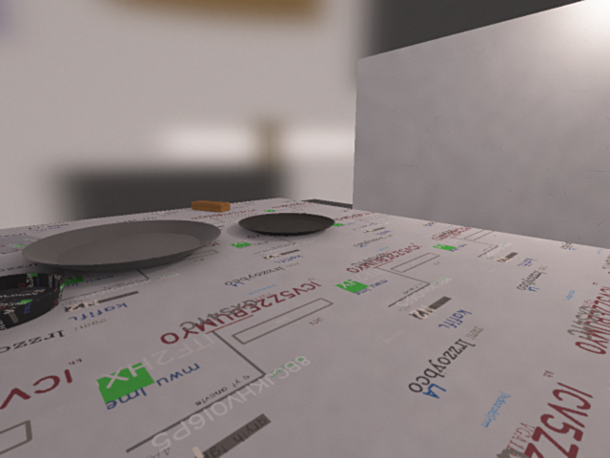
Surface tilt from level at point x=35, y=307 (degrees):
74
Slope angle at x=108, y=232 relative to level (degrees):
28
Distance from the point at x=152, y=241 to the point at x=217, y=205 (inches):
8.9
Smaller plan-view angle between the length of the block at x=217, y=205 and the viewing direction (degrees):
65
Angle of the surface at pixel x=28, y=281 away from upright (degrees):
16
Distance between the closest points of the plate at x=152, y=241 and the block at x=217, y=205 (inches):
6.2
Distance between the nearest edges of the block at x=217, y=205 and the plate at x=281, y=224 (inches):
4.4
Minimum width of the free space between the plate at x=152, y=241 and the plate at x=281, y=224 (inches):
1.6
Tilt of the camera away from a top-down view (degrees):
77
